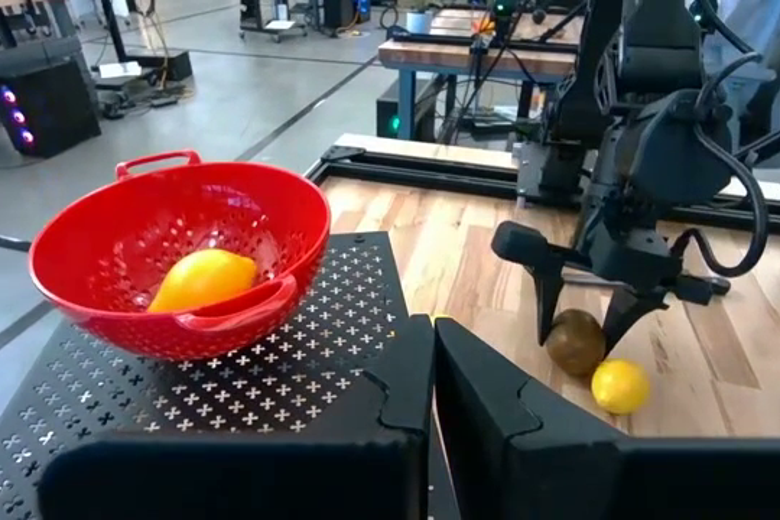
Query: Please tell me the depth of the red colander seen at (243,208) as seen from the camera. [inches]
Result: 13
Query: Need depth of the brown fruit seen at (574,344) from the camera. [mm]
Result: 419
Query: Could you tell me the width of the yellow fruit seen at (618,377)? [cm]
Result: 5
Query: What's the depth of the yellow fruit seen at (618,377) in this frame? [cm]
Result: 39
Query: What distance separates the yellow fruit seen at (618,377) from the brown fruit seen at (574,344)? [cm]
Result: 5
